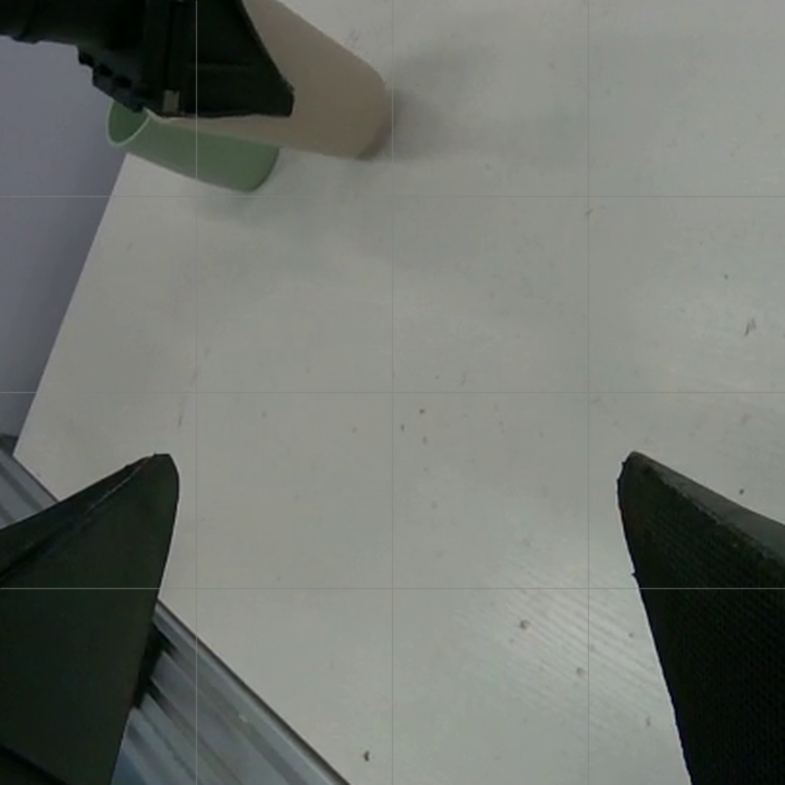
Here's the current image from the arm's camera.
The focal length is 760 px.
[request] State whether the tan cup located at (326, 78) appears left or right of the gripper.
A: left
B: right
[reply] A: left
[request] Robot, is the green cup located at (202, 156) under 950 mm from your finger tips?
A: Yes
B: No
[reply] A: Yes
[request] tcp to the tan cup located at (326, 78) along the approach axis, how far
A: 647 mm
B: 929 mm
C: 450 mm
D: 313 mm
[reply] D: 313 mm
